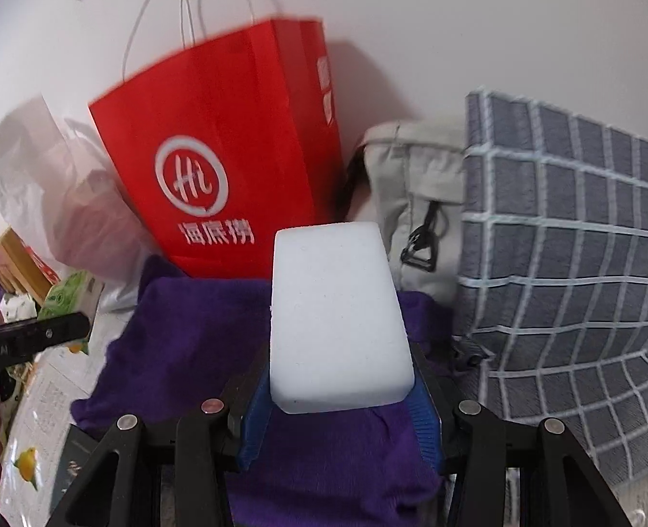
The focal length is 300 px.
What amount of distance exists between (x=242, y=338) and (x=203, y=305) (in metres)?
0.066

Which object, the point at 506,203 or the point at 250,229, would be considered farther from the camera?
the point at 250,229

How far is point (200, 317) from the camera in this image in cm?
31.8

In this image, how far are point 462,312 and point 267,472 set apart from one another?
0.646 ft

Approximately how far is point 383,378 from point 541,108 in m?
0.199

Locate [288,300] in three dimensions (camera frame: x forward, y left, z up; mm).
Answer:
(112, 14, -14)

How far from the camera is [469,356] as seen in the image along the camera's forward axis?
0.637 feet

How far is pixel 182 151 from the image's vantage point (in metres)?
0.231

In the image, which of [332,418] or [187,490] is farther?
[332,418]

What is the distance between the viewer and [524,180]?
152 millimetres

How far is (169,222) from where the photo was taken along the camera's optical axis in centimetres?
30.1

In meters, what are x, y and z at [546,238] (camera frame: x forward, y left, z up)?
(0.156, -0.147, 0.018)

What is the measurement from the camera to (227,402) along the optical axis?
0.075 metres

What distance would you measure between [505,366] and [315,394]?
18.9 centimetres

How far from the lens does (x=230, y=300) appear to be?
0.314 meters

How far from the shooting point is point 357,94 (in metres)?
0.284

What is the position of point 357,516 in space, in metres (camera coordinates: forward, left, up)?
(0.136, -0.019, -0.159)

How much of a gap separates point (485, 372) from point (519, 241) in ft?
0.315

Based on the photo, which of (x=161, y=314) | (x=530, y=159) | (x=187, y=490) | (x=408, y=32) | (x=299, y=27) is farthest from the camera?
(x=161, y=314)

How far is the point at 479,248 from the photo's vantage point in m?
0.170

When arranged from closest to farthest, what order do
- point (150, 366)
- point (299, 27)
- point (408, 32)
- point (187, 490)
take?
point (187, 490) < point (299, 27) < point (408, 32) < point (150, 366)

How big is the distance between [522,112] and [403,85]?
160 millimetres
